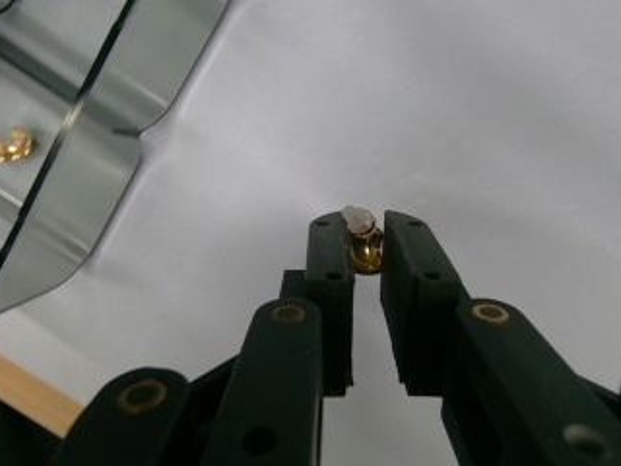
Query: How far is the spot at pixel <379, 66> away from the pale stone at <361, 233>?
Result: 66 millimetres.
